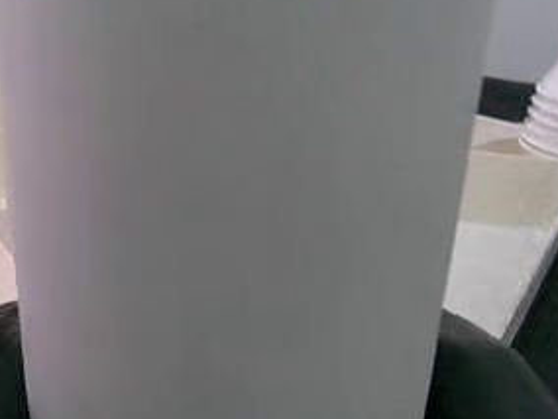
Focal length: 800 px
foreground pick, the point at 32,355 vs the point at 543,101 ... point at 32,355
